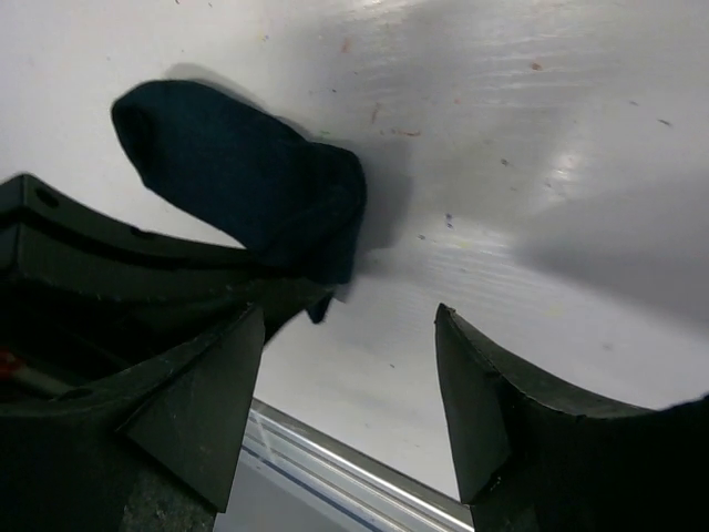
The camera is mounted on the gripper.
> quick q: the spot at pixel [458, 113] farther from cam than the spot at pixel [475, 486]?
Yes
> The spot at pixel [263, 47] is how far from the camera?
About 0.192m from the camera.
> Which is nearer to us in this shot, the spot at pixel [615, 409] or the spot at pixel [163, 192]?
The spot at pixel [615, 409] is in front.
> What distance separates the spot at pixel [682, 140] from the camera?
I'd estimate 0.119m.
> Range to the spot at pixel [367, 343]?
Estimated at 0.242m.
